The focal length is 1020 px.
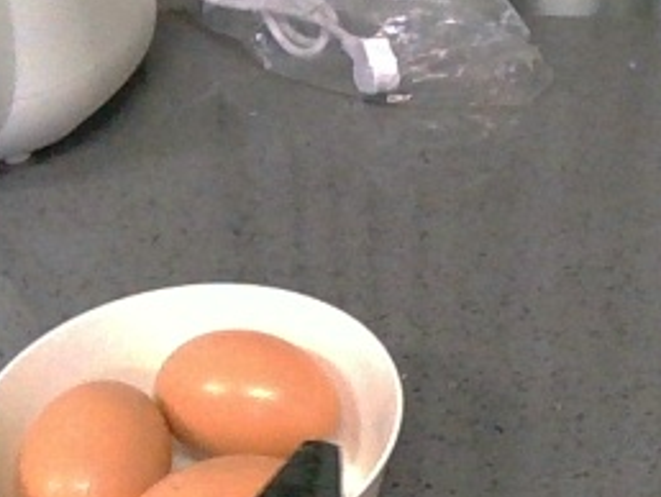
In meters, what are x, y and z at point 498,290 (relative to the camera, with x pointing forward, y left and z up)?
(0.413, -0.069, -0.017)

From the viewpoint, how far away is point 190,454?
1.034 ft

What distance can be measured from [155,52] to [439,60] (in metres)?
0.193

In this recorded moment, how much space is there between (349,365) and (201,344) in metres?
0.047

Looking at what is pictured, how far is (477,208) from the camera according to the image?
1.540 feet

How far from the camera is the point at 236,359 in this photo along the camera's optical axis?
0.315m

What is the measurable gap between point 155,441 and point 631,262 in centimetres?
22.5

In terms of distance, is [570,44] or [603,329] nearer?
[603,329]

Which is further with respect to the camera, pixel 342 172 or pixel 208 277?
pixel 342 172

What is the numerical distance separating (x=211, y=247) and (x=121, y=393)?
0.492ft

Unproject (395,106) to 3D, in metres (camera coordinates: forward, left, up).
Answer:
(0.572, -0.037, 0.080)

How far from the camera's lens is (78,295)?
424 millimetres

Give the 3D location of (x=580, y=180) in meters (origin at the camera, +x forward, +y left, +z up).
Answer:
(0.490, -0.122, 0.033)

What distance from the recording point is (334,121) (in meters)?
0.558

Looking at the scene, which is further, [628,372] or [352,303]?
[352,303]

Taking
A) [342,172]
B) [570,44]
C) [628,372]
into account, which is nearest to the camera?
[628,372]

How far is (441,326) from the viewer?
39.4 centimetres

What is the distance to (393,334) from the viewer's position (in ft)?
1.283

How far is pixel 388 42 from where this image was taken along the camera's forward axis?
567mm

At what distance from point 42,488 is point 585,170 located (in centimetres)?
31.4

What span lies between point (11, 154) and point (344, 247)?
17.7 centimetres

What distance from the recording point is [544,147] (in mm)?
522

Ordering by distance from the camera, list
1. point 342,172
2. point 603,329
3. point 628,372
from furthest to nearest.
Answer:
point 342,172 > point 603,329 > point 628,372
